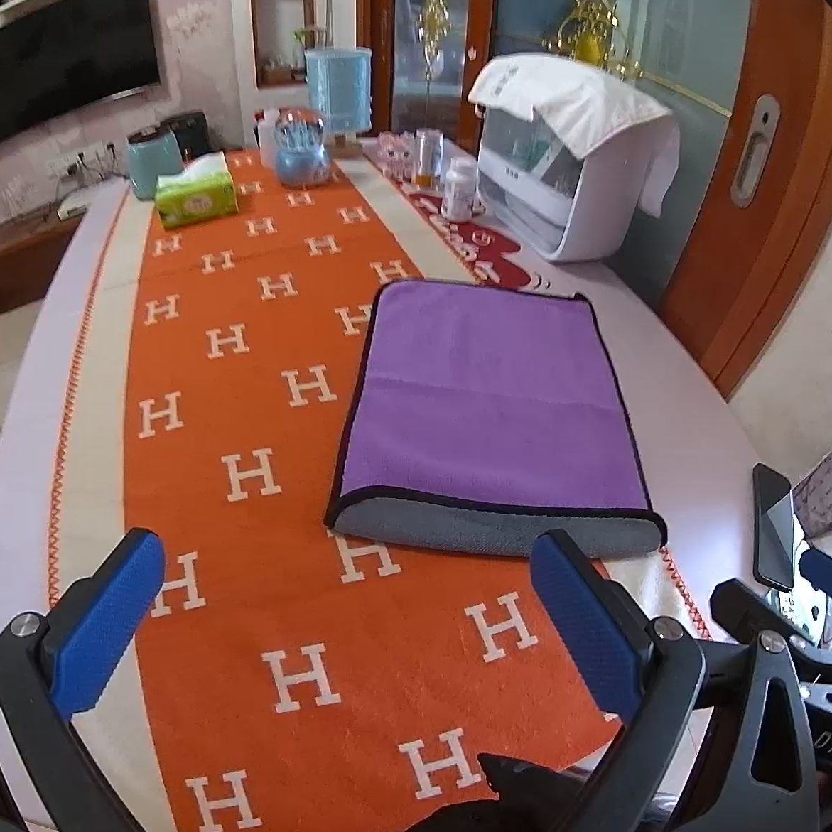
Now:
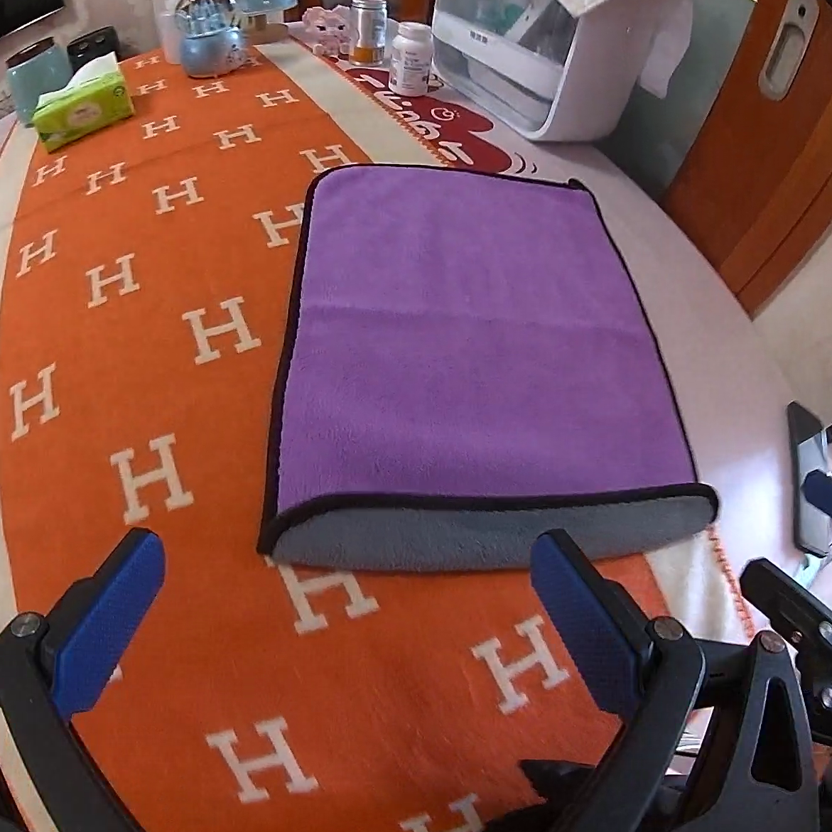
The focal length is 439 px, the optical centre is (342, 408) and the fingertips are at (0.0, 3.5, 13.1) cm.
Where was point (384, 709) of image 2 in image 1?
[397, 645]
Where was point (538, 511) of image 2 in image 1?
[518, 516]
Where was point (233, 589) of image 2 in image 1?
[301, 549]
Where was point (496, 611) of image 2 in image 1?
[484, 584]
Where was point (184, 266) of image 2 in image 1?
[282, 340]
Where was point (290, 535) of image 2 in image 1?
[347, 512]
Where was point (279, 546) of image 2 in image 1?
[339, 520]
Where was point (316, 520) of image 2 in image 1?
[366, 503]
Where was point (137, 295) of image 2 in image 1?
[247, 355]
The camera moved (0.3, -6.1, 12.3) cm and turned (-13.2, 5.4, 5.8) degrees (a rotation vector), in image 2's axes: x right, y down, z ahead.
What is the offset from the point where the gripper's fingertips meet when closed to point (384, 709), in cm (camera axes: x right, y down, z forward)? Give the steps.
In image 1: (397, 645)
Lens distortion: too large to triangulate
Estimated depth ≈ 18.9 cm
Right of the camera ≈ 2.2 cm
Down from the camera ≈ 15.8 cm
Offset = (right, down, depth) - fingertips = (2.2, 15.8, 18.9) - (0.0, 3.5, 13.1) = (2.2, 12.3, 5.8) cm
Between the fingers? no
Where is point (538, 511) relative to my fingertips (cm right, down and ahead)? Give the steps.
In image 1: (518, 516)
Lens distortion: noticeable, but triangulation still works here
Corrected for the turn = (518, 516) rotated by (13.2, -5.4, -5.8) degrees = (472, 396)
Shift in y = 396 - 511 = -115 px
Pixels from centre = 396 - 408 = -12 px
Depth = (focal length × move down - pixels from centre × move ahead) / shift = (439 × (-6.1) - (-12) × 12.3) / (-115) = (-2677.9 - (-147.6)) / (-115) = -2530.3 / (-115) = 22.0 cm
Right of the camera ≈ 10.8 cm
Down from the camera ≈ 5.7 cm
Offset = (right, down, depth) - fingertips = (10.8, 5.7, 22.0) - (0.0, 3.5, 13.1) = (10.8, 2.2, 8.9) cm
Between the fingers? no
